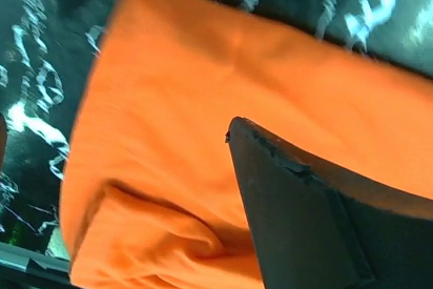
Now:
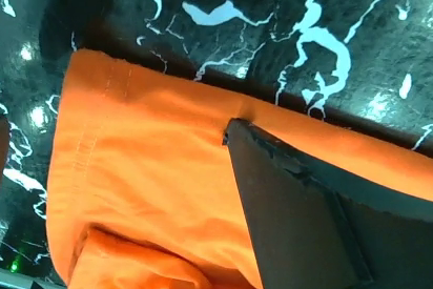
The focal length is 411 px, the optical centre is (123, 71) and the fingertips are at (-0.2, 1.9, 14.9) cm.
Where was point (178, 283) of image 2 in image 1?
[192, 242]
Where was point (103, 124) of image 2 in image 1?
[141, 66]
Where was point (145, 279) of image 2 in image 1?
[157, 241]
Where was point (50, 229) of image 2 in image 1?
[66, 187]
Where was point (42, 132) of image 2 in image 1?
[78, 72]
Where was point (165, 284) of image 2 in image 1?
[179, 244]
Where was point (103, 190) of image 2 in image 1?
[129, 139]
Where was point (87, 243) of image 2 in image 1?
[103, 202]
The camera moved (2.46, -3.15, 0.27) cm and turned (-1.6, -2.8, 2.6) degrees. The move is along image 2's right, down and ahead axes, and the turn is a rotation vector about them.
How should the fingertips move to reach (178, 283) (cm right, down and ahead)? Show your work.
In image 1: (192, 242)
Lens distortion: small
With the camera's turn undone = (192, 242) rotated by (1.6, 2.8, -2.6) degrees = (219, 227)
Shift in y = 227 − 283 = -56 px
Pixels from centre = 227 − 71 = 156 px
Depth = (focal length × move down − pixels from centre × move ahead) / shift = (411 × (-3.15) − 156 × 0.27) / (-56) = (-1294.65 − 42.12) / (-56) = -1336.77 / (-56) = 23.9 cm
Right of the camera = (x − centre x) × depth / focal length = (178 − 123) × 23.9 / 411 = 3.2 cm
Down from the camera = (y − centre y) × depth / focal length = (283 − 71) × 23.9 / 411 = 12.3 cm
Offset = (right, down, depth) − fingertips = (3.2, 12.3, 23.9) − (-0.2, 1.9, 14.9) = (3.4, 10.4, 9.0) cm
Is that point where the fingertips would close? no
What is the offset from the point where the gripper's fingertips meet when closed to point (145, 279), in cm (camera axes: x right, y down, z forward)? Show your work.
In image 1: (157, 241)
Lens distortion: small
With the camera's turn undone = (157, 241) rotated by (1.6, 2.8, -2.6) degrees = (184, 226)
Shift in y = 226 − 279 = -53 px
Pixels from centre = 226 − 71 = 155 px
Depth = (focal length × move down − pixels from centre × move ahead) / shift = (411 × (-3.15) − 155 × 0.27) / (-53) = (-1294.65 − 41.85) / (-53) = -1336.5 / (-53) = 25.2 cm
Right of the camera = (x − centre x) × depth / focal length = (145 − 123) × 25.2 / 411 = 1.3 cm
Down from the camera = (y − centre y) × depth / focal length = (279 − 71) × 25.2 / 411 = 12.8 cm
Offset = (right, down, depth) − fingertips = (1.3, 12.8, 25.2) − (-0.2, 1.9, 14.9) = (1.5, 10.9, 10.3) cm
Is that point where the fingertips would close? no
